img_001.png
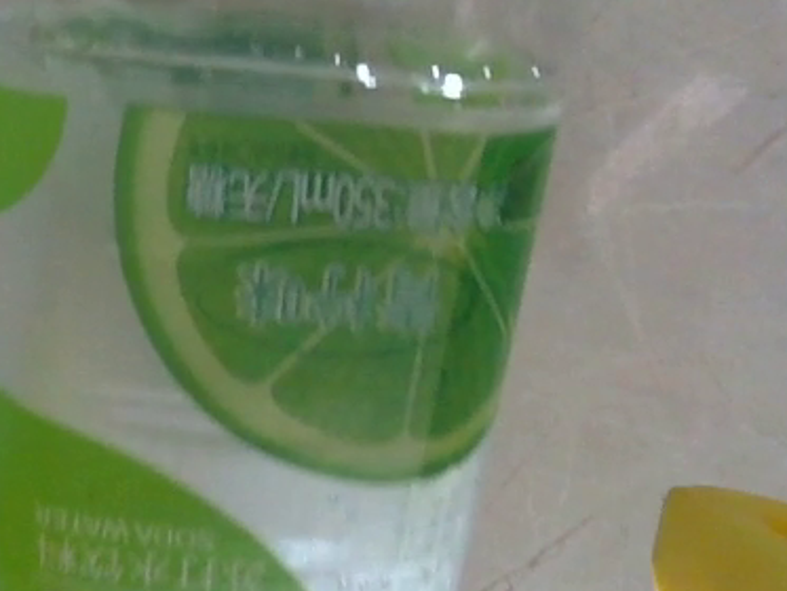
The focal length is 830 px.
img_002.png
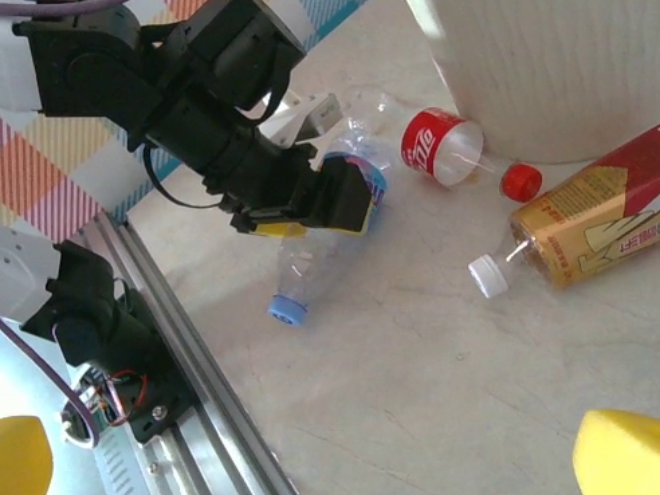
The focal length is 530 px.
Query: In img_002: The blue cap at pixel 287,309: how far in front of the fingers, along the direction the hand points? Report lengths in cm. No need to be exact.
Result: 32 centimeters
